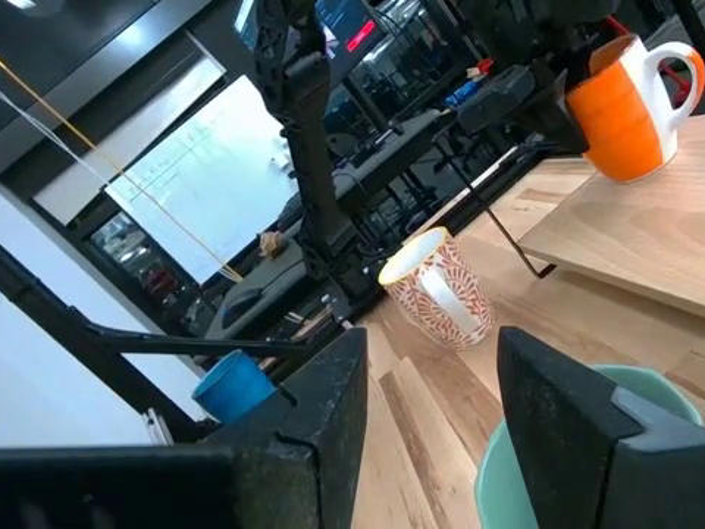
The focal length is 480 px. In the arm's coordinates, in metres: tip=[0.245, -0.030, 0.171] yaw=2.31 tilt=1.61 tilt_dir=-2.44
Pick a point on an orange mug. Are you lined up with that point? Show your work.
Orange mug: at (623, 108)
Spot straight below the gripper: below the picture
Offset right in the picture ≈ 0.173 m
Offset up in the picture ≈ 0.309 m
Picture right, in the arm's axes = (cos(yaw), sin(yaw)) = (cos(2.31), sin(2.31)) = (-0.674, 0.739)
Picture up, in the arm's axes = (-sin(yaw), cos(yaw)) = (-0.739, -0.674)
Move = offset right * picture right + offset up * picture up = 0.173 * (-0.674, 0.739) + 0.309 * (-0.739, -0.674) = (-0.345, -0.080) m
New position = tip + move = (0.245, -0.030) + (-0.345, -0.080) = (-0.100, -0.110) m
Distance to move = sqrt((-0.345)^2 + (-0.080)^2) = 0.354 m
Lined up (within 0.02 m)? 0.354 >= 0.02, so no
